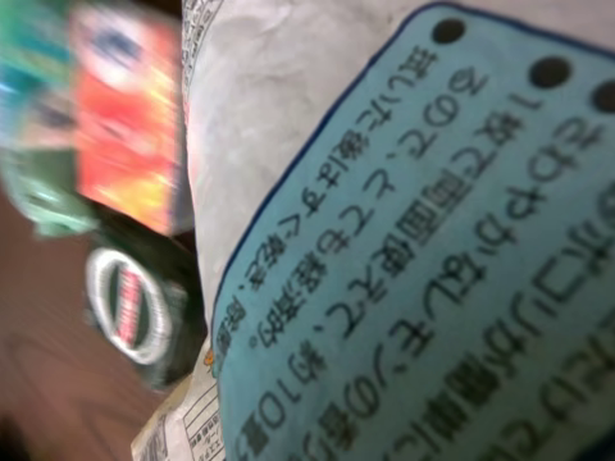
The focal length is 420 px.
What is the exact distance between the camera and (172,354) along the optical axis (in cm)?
18.0

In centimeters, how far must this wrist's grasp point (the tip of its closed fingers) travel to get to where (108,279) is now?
13.4

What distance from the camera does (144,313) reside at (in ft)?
0.598

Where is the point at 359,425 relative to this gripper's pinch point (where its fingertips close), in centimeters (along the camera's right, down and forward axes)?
(0.6, -0.8, -3.9)

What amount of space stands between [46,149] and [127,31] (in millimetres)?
58

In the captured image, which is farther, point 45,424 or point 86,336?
point 45,424

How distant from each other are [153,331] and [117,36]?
0.117 m

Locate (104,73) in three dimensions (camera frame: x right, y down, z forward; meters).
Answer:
(-0.070, -0.054, 0.144)

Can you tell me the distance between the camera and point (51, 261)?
0.889 feet

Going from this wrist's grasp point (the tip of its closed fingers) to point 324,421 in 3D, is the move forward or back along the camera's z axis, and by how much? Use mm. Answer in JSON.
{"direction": "back", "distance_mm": 37}

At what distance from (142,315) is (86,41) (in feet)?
0.364

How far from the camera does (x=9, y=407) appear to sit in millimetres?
412

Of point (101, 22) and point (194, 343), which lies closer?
point (101, 22)

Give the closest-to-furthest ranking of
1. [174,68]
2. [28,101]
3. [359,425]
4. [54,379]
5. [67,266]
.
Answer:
1. [359,425]
2. [174,68]
3. [28,101]
4. [67,266]
5. [54,379]

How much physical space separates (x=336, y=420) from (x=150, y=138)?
4.54 inches

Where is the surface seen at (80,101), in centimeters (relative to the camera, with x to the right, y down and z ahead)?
(-8.4, -4.7, 15.2)

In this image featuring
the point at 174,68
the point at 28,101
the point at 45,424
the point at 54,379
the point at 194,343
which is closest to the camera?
the point at 174,68

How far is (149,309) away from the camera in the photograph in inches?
7.07

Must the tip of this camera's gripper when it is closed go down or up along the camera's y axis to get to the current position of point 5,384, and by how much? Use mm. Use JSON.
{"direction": "down", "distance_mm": 113}

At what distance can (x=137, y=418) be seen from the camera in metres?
0.263

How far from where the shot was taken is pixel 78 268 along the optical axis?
25.3 centimetres

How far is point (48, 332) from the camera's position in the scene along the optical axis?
306 millimetres

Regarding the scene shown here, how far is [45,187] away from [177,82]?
101 millimetres

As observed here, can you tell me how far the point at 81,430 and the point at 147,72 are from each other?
30.7 cm

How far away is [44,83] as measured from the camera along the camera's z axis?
0.485ft

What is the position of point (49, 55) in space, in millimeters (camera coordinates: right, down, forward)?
(-91, -62, 146)

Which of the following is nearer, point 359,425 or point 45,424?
point 359,425
